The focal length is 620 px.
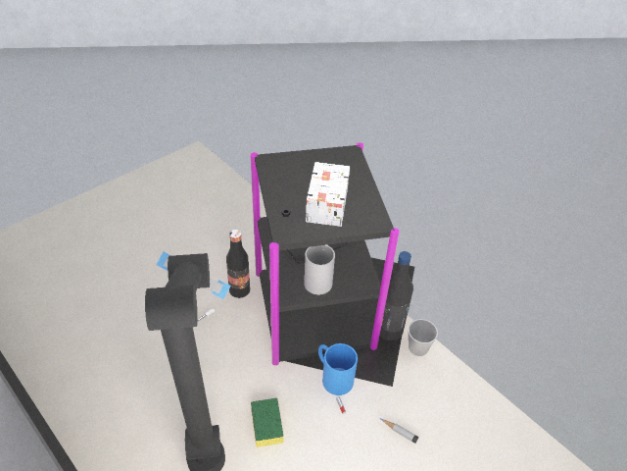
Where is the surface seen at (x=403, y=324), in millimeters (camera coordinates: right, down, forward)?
(239, 236, 1647)

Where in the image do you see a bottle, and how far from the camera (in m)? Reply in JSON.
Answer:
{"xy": [237, 267], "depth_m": 1.675}

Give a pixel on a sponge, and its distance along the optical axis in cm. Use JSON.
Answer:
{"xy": [266, 422], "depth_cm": 146.6}

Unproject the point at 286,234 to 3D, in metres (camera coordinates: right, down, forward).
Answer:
(-0.058, -0.003, 1.331)

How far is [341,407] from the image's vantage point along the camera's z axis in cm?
152.9

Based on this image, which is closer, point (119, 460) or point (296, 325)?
point (119, 460)

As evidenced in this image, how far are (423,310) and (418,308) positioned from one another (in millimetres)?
21

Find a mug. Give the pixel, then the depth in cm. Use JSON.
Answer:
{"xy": [340, 362], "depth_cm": 159.6}

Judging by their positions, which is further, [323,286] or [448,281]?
[448,281]

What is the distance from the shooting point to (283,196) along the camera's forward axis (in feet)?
4.64

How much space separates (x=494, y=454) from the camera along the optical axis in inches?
57.76

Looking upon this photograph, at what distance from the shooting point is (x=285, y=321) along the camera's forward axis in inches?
66.75

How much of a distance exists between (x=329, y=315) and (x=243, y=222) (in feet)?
1.51

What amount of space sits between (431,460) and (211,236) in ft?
3.04

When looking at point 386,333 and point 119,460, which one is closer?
point 119,460

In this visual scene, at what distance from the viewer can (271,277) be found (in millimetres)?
1366

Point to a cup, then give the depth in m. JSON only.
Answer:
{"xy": [422, 335], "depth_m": 1.673}

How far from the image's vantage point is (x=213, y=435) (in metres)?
1.34

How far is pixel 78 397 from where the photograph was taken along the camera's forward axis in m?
1.54

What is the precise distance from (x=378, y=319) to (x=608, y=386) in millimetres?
1256

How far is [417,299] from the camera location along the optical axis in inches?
101.05
